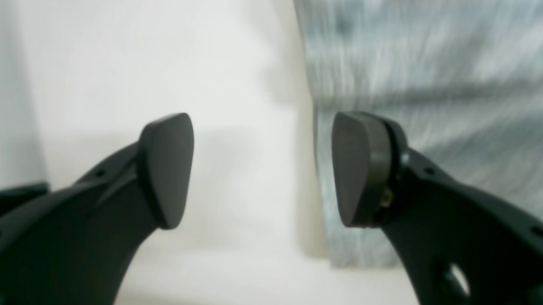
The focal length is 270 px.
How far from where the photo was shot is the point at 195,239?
0.25m

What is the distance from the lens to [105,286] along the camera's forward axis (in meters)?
0.07

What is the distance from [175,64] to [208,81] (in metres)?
0.04

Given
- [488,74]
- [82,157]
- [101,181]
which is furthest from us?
[82,157]

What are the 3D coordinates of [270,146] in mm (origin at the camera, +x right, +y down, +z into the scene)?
(-1, -5, 207)

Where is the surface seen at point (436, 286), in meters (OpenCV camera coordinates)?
(0.043, 0.035, 0.070)

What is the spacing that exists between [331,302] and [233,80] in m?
0.18

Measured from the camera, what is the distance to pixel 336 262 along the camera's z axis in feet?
0.64

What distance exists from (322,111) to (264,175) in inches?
2.68

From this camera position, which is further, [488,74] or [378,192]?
[488,74]

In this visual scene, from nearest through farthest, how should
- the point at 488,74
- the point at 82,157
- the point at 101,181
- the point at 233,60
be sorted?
the point at 101,181
the point at 488,74
the point at 233,60
the point at 82,157

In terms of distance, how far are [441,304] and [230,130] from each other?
0.18 metres

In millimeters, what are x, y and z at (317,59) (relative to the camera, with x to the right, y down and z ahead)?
(31, -63, 182)

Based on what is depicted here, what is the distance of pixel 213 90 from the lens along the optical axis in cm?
22.1

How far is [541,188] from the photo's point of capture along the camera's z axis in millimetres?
142

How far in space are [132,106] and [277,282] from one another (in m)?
0.21

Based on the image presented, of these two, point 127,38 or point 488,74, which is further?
point 127,38

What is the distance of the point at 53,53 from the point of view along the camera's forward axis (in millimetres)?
284

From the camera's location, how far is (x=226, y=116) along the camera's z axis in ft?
0.72

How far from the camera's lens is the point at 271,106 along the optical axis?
0.661ft

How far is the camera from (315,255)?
0.20 m
